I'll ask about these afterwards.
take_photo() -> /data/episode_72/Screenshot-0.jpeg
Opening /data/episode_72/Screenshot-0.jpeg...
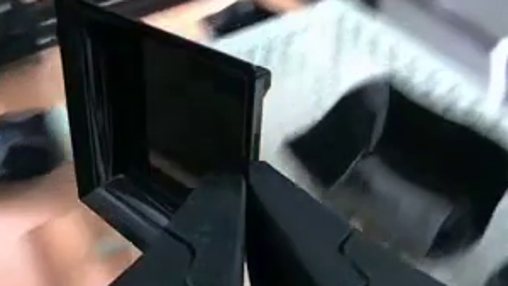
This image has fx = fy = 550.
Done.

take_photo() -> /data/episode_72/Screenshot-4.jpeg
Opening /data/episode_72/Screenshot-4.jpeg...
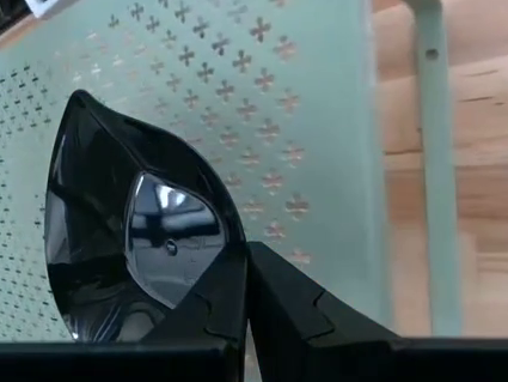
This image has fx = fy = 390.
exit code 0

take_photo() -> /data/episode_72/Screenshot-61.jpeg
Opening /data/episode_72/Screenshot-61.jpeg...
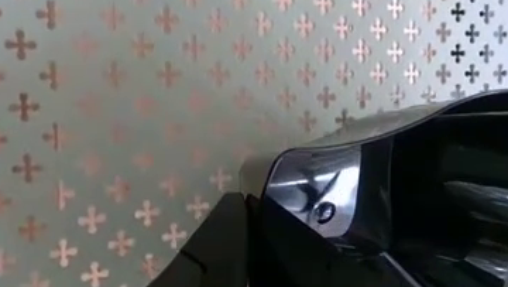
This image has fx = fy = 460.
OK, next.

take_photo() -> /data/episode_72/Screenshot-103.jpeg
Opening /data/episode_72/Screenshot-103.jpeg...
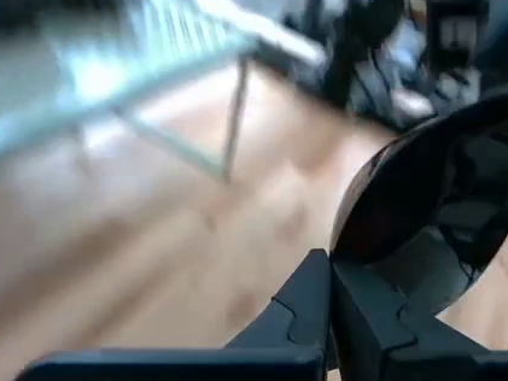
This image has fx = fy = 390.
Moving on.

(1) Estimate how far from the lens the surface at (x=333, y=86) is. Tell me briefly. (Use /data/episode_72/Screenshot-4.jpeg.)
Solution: The scene depth at the surface at (x=333, y=86) is 11 cm.
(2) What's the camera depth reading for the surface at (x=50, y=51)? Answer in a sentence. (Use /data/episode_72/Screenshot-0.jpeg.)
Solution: From where the picture was taken, the surface at (x=50, y=51) is about 58 cm away.
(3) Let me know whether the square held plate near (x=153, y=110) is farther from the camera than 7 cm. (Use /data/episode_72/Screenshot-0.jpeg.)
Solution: yes
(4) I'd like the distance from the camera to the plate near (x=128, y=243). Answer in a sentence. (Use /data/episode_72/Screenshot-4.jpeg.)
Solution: The plate near (x=128, y=243) appears at a camera distance of 12 cm.
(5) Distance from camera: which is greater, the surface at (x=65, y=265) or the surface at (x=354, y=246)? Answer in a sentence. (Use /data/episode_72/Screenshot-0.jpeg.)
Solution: Between the surface at (x=65, y=265) and the surface at (x=354, y=246), the one lying at greater depth is the surface at (x=65, y=265).
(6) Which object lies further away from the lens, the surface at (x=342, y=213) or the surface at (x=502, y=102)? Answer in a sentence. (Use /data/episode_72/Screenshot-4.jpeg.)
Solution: Between the surface at (x=342, y=213) and the surface at (x=502, y=102), the object deeper in the scene is the surface at (x=502, y=102).
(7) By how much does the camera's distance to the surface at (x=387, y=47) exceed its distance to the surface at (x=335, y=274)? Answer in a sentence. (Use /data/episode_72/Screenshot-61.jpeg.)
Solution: The depth offset of the surface at (x=387, y=47) relative to the surface at (x=335, y=274) is 12 cm.
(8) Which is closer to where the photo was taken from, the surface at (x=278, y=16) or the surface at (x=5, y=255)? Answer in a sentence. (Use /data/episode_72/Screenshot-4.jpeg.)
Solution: When the surface at (x=278, y=16) and the surface at (x=5, y=255) are compared by distance to the camera, the closer is the surface at (x=278, y=16).
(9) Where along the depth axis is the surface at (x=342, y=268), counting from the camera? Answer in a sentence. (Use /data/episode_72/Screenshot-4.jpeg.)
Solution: The distance from the camera to the surface at (x=342, y=268) is 11 cm.
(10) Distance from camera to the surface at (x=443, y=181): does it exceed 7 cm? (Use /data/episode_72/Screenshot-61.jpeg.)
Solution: yes
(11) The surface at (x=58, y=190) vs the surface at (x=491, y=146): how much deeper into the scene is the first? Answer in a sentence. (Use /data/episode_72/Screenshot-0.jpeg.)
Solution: The camera's distance to the surface at (x=58, y=190) is greater than its distance to the surface at (x=491, y=146) by 19 cm.
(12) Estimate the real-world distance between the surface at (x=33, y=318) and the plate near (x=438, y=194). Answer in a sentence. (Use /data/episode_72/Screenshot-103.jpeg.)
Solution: The 3D distance between the surface at (x=33, y=318) and the plate near (x=438, y=194) comes to 29 cm.
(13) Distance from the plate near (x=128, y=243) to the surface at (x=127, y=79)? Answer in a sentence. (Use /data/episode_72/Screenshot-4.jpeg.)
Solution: A string stretched from the surface at (x=127, y=79) to the plate near (x=128, y=243) would measure 8 cm.
